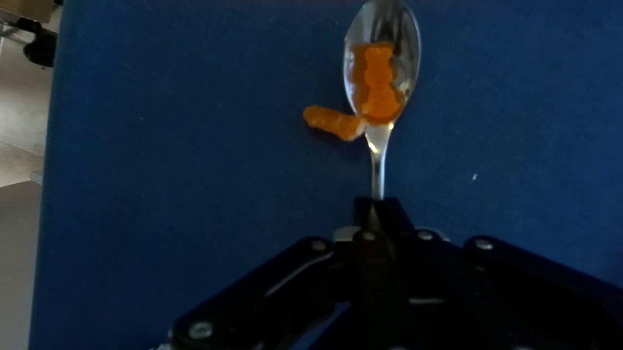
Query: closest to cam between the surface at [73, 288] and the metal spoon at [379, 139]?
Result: the metal spoon at [379, 139]
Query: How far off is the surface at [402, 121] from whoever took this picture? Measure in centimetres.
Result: around 17.1 cm
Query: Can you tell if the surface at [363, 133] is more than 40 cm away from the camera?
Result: no
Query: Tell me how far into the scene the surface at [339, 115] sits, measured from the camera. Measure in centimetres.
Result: around 16.5 cm
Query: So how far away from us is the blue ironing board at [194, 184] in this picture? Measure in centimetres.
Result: around 18.3 cm
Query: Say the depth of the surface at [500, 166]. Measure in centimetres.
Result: around 17.1 cm
